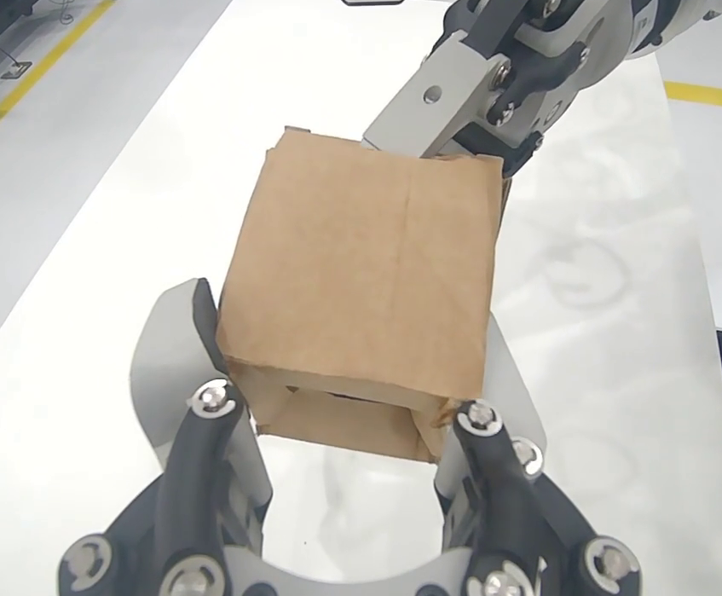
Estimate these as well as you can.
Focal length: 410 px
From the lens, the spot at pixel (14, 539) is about 25.2 centimetres away.
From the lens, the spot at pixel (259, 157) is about 43.9 centimetres away.
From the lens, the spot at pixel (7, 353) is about 33.0 centimetres away.
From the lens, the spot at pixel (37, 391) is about 31.0 centimetres away.
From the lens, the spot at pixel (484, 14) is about 12.2 centimetres away.
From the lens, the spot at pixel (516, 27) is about 12.6 centimetres away.
